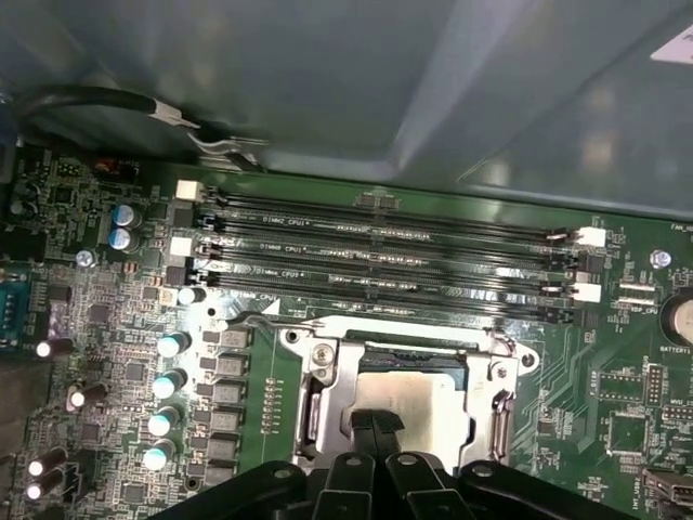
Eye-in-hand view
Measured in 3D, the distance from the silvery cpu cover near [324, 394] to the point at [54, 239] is 12.0cm.
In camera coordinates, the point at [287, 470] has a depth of 10.6cm.
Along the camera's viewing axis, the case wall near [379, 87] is 10.0cm out.
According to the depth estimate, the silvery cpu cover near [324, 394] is 16.1cm from the camera.
